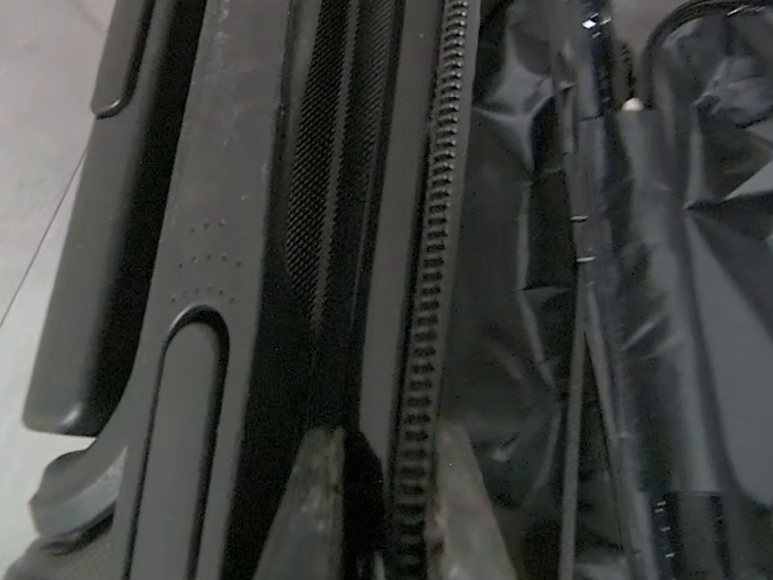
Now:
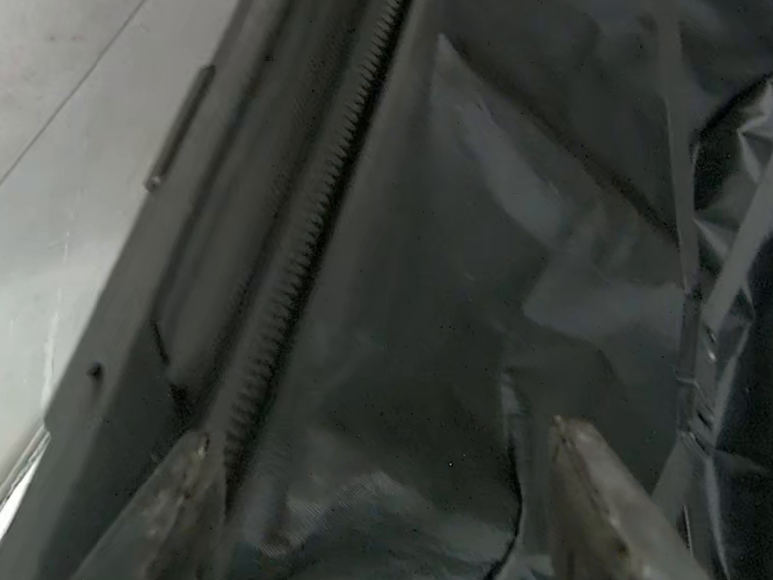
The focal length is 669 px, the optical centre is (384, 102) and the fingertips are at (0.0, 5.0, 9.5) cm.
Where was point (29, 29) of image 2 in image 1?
[2, 181]
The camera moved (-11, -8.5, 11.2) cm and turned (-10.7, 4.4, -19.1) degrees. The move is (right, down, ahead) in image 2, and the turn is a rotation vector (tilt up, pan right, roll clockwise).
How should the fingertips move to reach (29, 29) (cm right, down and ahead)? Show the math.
In image 1: (2, 181)
Lens distortion: small, but non-square pixels can throw off triangulation
Depth ≈ 27.2 cm
Right of the camera ≈ -14.5 cm
Down from the camera ≈ -2.8 cm
Offset = (right, down, depth) - fingertips = (-14.5, -2.8, 27.2) - (0.0, 5.0, 9.5) = (-14.5, -7.8, 17.7) cm
Between the fingers? no
